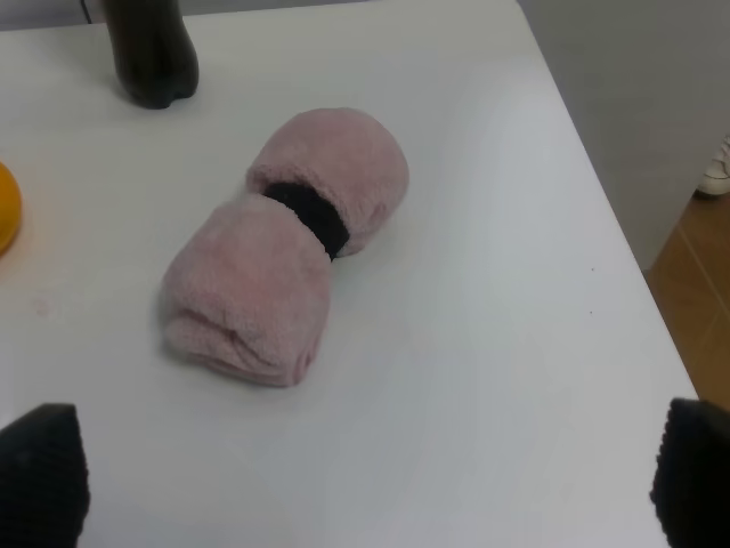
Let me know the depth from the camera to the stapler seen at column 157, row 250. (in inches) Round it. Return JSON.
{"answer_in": null}
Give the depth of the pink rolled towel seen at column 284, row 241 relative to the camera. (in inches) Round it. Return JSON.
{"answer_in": 15}
